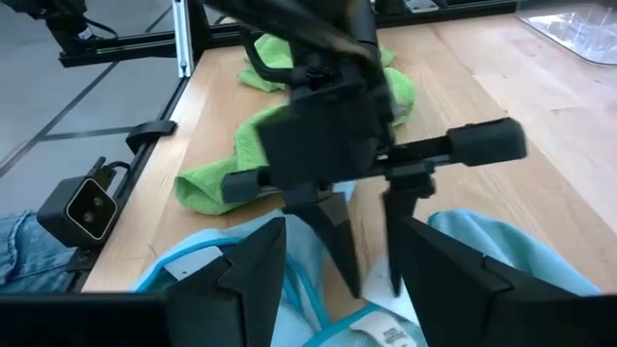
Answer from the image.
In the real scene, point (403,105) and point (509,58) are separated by 233 millimeters, point to point.
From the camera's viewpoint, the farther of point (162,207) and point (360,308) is point (162,207).
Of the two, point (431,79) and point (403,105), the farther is point (431,79).
